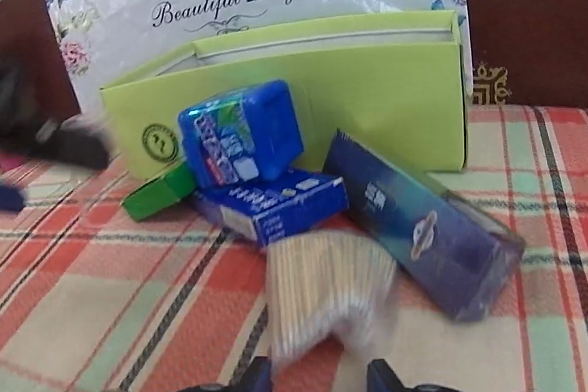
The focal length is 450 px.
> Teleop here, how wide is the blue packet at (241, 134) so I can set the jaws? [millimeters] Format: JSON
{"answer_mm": 72}
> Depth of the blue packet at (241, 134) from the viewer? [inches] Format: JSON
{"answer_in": 9.6}
